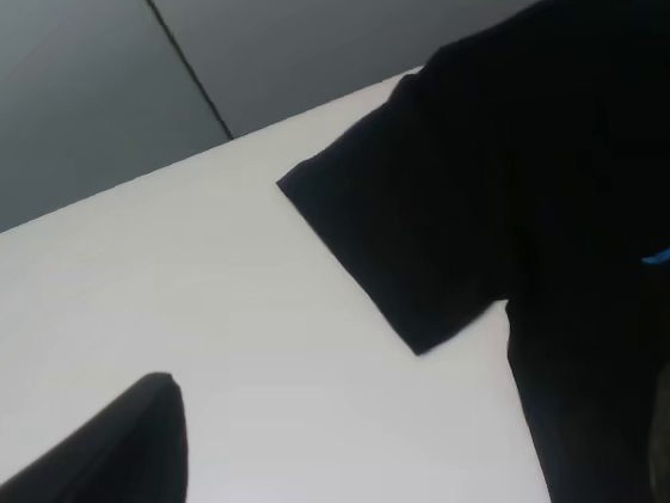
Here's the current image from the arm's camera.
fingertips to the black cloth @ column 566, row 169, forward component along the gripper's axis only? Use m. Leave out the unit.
0.379
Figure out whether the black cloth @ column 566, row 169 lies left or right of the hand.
right
